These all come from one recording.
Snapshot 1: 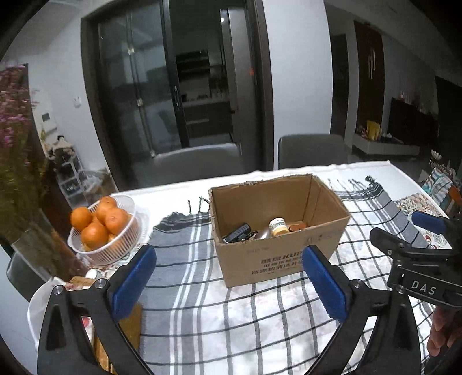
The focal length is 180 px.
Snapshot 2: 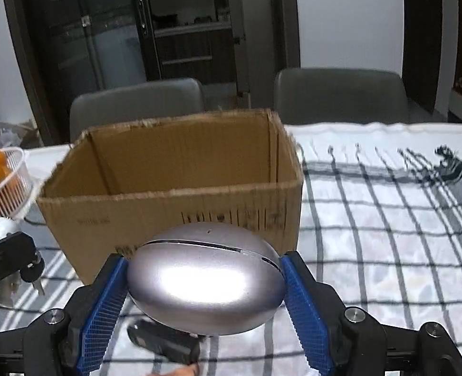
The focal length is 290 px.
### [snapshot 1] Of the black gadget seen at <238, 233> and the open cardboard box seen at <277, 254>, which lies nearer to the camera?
open cardboard box

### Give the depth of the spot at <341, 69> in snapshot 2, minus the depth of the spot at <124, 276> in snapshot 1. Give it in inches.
23.3

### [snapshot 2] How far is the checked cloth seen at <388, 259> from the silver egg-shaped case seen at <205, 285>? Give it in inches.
12.3

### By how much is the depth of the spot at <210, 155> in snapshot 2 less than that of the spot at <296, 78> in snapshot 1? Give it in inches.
30.4

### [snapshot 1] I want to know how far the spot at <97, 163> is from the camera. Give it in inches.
53.9

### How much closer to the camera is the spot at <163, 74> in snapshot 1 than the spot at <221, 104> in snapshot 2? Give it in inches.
65.3

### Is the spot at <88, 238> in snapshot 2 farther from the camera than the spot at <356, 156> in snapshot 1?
no

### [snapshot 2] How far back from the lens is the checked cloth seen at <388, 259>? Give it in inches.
12.7

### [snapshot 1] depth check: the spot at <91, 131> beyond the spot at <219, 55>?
no

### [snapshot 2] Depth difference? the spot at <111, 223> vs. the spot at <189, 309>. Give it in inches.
5.5

